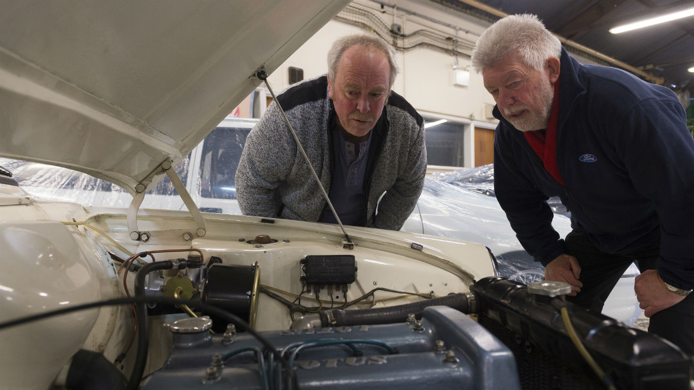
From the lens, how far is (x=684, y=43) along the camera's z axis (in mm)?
7766

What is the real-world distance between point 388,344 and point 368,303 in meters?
0.51

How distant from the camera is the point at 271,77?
450 cm

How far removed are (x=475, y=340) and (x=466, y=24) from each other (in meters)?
6.38

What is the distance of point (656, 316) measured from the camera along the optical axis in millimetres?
1320

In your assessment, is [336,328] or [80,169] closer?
[336,328]

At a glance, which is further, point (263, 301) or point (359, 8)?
point (359, 8)

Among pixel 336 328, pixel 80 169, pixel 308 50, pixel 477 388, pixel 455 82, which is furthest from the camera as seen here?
pixel 455 82

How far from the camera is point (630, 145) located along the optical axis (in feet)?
3.93

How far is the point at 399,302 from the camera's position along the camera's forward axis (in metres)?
1.26

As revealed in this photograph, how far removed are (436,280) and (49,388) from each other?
1.03 meters

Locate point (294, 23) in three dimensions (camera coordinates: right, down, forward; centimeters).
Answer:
(-14, -47, 107)

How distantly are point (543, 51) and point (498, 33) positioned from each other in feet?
0.56

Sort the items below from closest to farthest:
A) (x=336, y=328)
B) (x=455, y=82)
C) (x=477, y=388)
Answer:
(x=477, y=388)
(x=336, y=328)
(x=455, y=82)

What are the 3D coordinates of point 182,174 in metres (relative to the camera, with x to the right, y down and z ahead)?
(-1.19, -0.15, 2.81)

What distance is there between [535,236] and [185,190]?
1.46 m

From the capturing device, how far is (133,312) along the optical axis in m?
0.99

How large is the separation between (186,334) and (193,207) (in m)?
0.62

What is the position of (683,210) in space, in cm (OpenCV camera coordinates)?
(98, 5, 114)

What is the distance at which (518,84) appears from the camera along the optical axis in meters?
1.37

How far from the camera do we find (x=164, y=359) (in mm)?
1059

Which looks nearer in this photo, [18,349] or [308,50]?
[18,349]

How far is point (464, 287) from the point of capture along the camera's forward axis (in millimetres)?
1322
